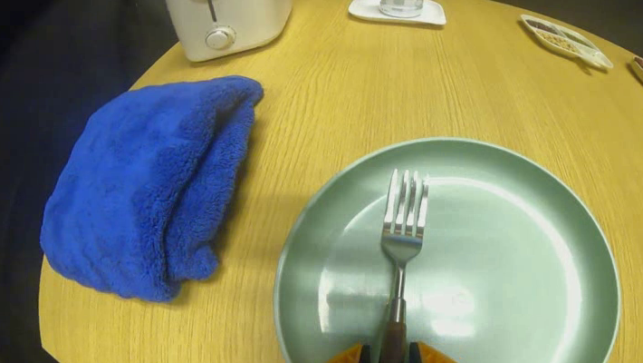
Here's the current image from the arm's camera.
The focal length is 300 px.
Estimate depth: the spot at (240, 359). Round it.
It's 0.13 m away.
How far into the scene is the plate seen at (532, 194), counting from the camera? Round it.
I'd say 0.15 m.
The spot at (377, 223) is how far from the camera? Round it.
Around 0.16 m.
How far is it from the plate seen at (532, 194) over to the spot at (398, 64)? Round it.
Just about 0.19 m.
Order the spot at (488, 80) and the fork seen at (400, 258) by distance to the camera: which is closest?
It looks like the fork seen at (400, 258) is nearer.
Tell me if the spot at (398, 64) is beyond 0.16 m from the camera. (Y/N)
Y.
how far the spot at (488, 80) from the fork seen at (400, 258)
Round it.
It comes to 0.23 m.
